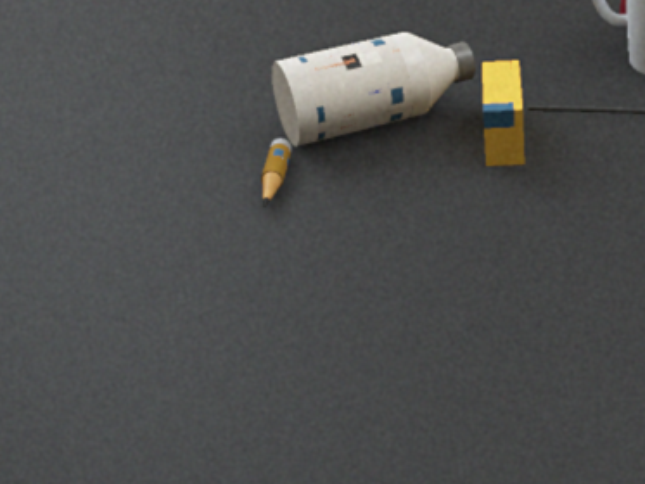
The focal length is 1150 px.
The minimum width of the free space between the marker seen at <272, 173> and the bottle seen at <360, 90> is 0.005 m.
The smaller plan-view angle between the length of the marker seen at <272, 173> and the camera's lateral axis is 84°.
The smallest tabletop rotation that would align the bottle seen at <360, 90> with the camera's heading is 76°.
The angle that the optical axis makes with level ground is 32°.
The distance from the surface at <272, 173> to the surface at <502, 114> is 0.166 m.
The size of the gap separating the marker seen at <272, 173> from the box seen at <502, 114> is 0.143 m.
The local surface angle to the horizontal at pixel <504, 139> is 90°.
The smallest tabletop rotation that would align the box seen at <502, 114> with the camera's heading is 11°.
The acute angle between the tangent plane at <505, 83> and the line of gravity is 90°.
